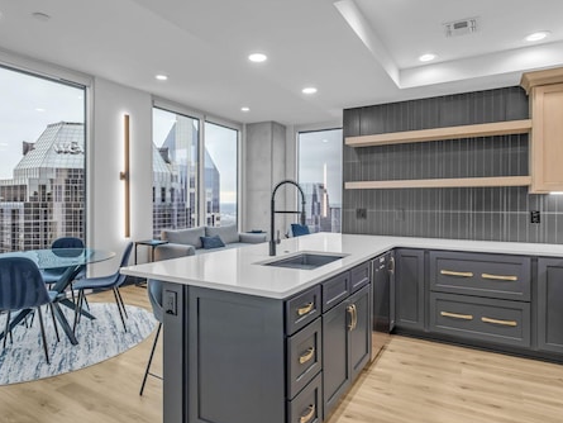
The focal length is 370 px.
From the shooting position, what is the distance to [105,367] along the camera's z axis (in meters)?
2.85

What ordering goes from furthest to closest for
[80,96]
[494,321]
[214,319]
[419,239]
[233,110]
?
1. [233,110]
2. [80,96]
3. [419,239]
4. [494,321]
5. [214,319]

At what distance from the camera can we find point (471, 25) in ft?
9.28

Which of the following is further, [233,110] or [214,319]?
[233,110]

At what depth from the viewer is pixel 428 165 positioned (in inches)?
157

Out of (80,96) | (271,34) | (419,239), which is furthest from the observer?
(80,96)

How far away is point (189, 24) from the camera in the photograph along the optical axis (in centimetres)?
238

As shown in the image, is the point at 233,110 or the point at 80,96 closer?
the point at 80,96

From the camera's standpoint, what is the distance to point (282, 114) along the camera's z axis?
22.8 feet

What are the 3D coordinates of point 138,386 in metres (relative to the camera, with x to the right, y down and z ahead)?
(-0.98, 1.19, 2.59)

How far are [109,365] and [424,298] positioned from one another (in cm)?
268

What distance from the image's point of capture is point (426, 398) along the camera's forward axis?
2.46m

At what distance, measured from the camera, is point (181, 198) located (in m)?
6.53

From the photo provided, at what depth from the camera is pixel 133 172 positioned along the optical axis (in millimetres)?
5466

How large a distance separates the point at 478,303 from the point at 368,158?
6.25ft

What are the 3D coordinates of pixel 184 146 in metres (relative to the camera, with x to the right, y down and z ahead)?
(-1.72, -1.16, 6.53)

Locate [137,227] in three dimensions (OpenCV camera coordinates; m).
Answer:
(-2.17, 0.23, 5.60)

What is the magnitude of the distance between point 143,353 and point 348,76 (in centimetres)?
297

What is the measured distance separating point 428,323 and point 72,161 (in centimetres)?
457

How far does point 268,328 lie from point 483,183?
2785 millimetres

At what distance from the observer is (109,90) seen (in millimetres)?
5042

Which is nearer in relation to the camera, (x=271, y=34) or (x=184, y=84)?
(x=271, y=34)

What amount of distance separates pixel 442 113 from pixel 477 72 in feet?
1.88
